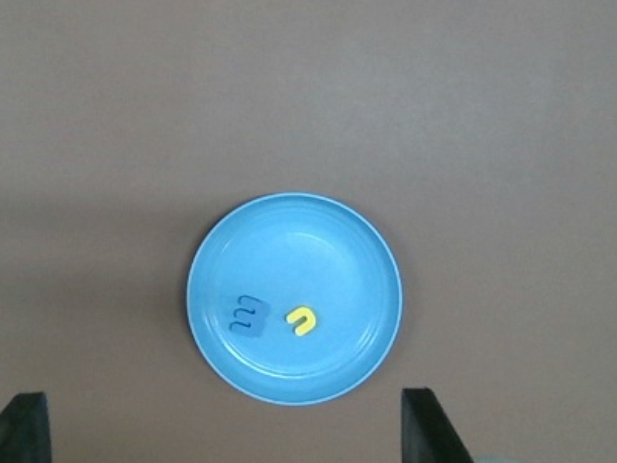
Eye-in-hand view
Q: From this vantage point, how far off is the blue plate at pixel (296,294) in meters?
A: roughly 0.563 metres
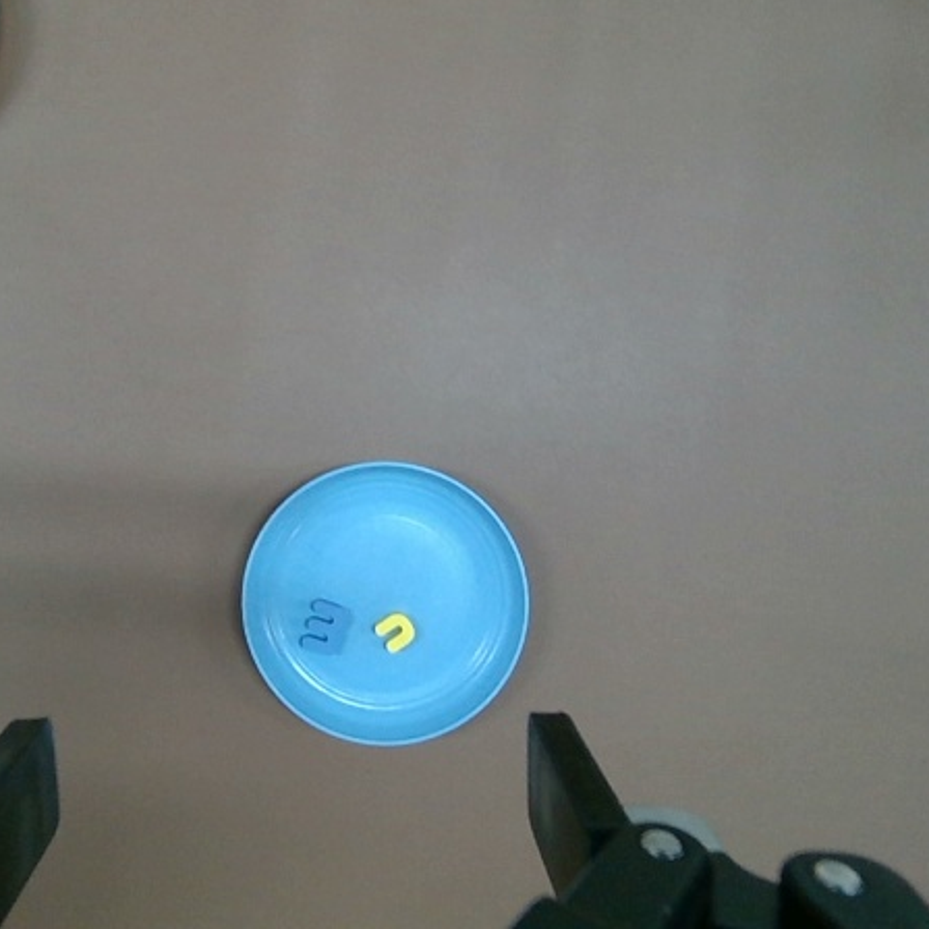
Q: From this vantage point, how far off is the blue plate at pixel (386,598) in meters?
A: roughly 0.568 metres
